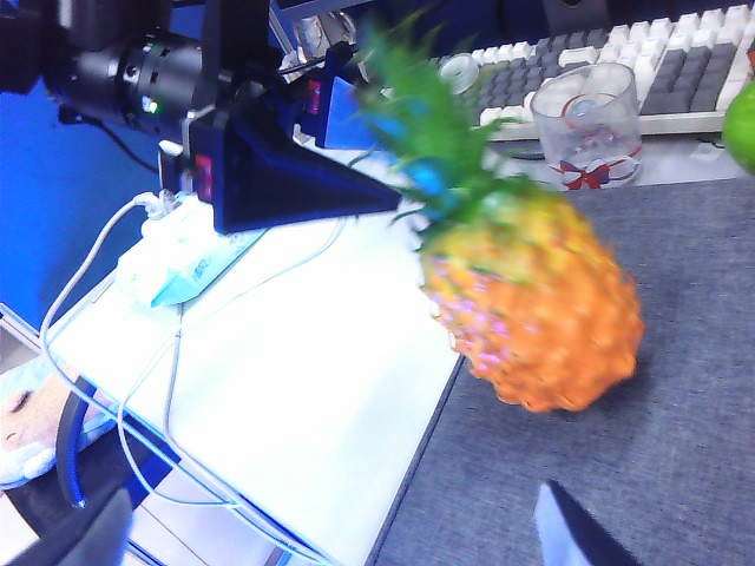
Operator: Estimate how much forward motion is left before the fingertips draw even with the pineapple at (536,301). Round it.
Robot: 15 centimetres
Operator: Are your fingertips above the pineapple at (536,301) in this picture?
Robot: no
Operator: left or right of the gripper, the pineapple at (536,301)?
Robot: right
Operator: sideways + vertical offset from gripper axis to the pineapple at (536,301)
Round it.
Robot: 8 centimetres right, then 6 centimetres down
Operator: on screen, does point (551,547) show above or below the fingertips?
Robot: below
